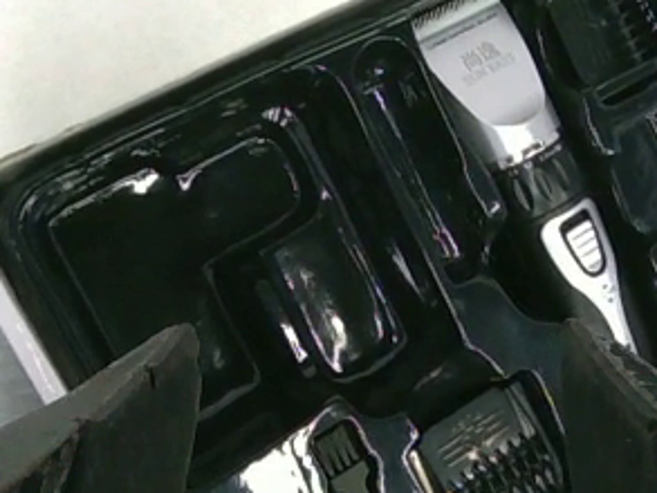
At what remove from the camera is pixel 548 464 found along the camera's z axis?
0.291 m

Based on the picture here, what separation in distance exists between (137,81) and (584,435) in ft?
0.515

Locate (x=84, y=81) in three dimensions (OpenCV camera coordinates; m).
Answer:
(-0.063, -0.043, 0.232)

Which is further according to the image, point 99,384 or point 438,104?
point 438,104

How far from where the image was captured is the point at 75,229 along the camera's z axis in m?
0.282

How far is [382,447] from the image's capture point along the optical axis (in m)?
0.271

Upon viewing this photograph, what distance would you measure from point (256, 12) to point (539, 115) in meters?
0.105

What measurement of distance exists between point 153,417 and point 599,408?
0.062 metres

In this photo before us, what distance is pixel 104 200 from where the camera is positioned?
284 millimetres

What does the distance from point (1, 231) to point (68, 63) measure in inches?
1.87

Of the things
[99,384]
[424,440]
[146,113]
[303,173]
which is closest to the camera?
[99,384]

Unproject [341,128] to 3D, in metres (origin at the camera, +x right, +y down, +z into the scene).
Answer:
(0.005, -0.038, 0.279)

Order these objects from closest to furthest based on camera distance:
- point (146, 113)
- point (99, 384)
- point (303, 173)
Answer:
point (99, 384) → point (146, 113) → point (303, 173)

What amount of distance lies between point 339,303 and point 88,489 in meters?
0.204

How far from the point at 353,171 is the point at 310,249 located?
1.27 inches

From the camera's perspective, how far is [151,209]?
28.9 centimetres

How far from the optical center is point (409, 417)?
277mm

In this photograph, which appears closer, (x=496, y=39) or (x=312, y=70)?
(x=312, y=70)

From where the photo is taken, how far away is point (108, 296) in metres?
0.285

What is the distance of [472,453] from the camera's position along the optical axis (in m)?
0.285

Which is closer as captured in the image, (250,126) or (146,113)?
(146,113)

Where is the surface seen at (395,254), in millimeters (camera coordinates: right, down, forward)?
(22, 2, 289)

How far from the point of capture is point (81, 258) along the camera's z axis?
28.2 centimetres
